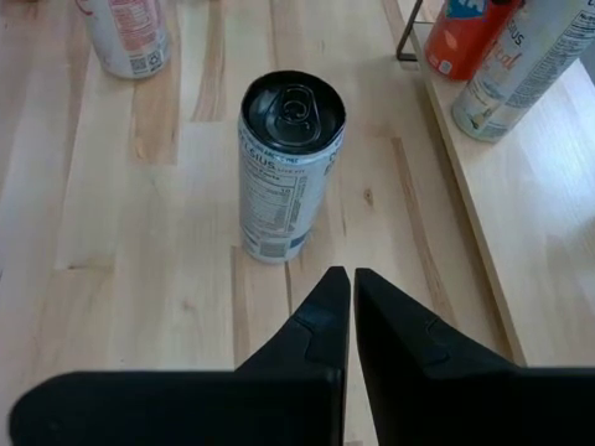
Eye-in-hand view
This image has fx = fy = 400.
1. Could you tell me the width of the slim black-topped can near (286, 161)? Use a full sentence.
In reality, the slim black-topped can near (286, 161) is 52mm wide.
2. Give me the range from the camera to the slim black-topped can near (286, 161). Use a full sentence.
The estimated depth of the slim black-topped can near (286, 161) from the camera is 203mm.
